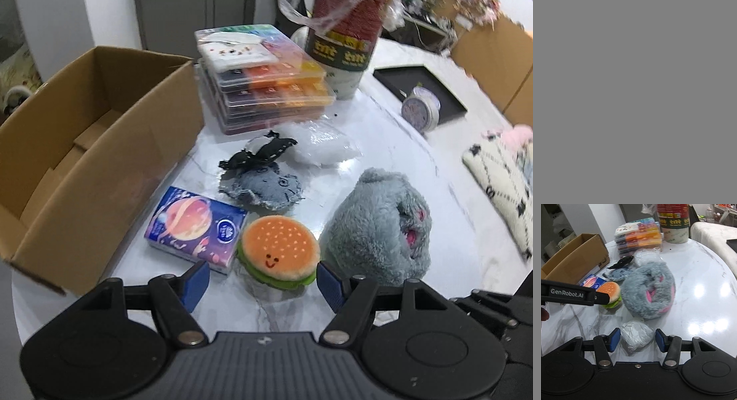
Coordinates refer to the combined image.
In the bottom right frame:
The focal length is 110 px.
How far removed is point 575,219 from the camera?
64.3 cm

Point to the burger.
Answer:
(610, 293)

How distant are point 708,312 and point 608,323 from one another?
179mm

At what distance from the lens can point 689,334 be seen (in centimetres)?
15.4

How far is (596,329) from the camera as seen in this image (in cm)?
19.8

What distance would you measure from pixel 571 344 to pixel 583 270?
0.773 feet

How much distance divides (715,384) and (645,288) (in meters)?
0.14

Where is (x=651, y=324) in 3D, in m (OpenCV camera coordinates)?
(0.021, 0.037, 0.179)

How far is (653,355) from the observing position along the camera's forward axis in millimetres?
150

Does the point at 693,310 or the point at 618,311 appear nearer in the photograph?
the point at 693,310

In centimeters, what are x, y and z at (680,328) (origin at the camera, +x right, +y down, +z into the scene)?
(6.5, 4.1, 16.2)

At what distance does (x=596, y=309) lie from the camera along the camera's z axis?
0.741 feet

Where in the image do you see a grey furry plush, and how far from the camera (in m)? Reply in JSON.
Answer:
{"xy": [650, 291], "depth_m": 0.153}

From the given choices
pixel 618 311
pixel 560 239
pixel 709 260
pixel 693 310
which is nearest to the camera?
pixel 693 310

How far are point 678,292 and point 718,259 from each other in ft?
0.55

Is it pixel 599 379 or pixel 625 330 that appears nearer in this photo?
pixel 599 379

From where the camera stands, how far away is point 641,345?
5.12 inches

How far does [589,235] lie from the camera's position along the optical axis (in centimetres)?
28.0

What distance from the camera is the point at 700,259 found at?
9.42 inches
